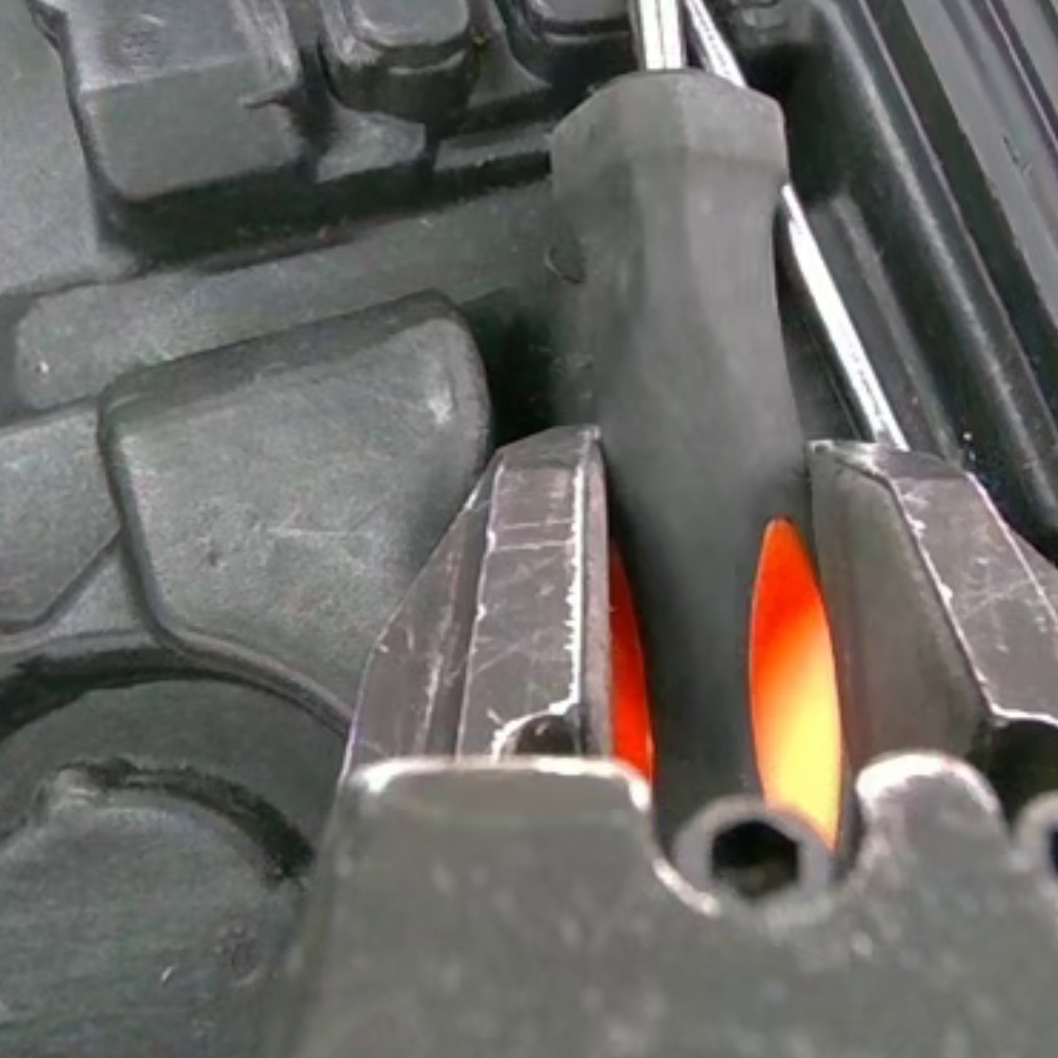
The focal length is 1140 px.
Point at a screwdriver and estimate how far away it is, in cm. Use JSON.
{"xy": [673, 164], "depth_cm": 10.6}
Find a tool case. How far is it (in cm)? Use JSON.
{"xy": [170, 473], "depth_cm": 10.1}
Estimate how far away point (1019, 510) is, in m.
0.12
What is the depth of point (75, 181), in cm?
12.3
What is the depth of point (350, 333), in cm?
10.9
